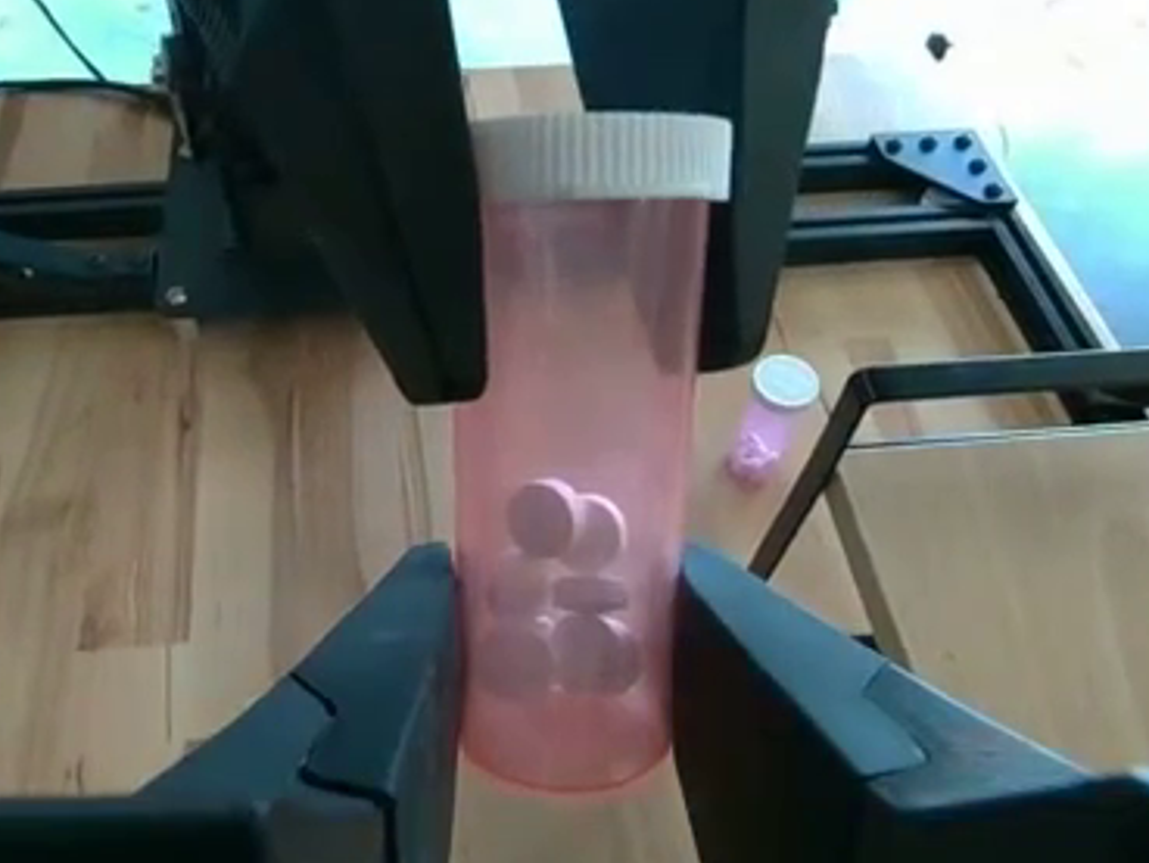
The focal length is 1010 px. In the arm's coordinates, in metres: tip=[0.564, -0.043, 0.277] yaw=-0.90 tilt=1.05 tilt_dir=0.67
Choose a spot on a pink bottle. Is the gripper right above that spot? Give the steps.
Pink bottle: pixel (568, 553)
Going straight down, the gripper lands at: (566, 581)
Error right in the picture ≈ -0.001 m
Error up in the picture ≈ -0.007 m (measured parallel to the ground, though from here the point appears above the landing spot)
Picture right, in the arm's axes = (cos(yaw), sin(yaw)) = (cos(-0.90), sin(-0.90)) = (0.622, -0.783)
Picture up, in the arm's axes = (-sin(yaw), cos(yaw)) = (0.783, 0.622)
Move = error right × picture right + error up × picture up = -0.001 × (0.622, -0.783) + (-0.007) × (0.783, 0.622) = (-0.006, -0.004) m
New position = tip + move = (0.564, -0.043) + (-0.006, -0.004) = (0.558, -0.047) m
Length of the move = √((-0.006)² + (-0.004)²) = 0.007 m
Lined up (within 0.02 m)? 0.007 < 0.02, so yes
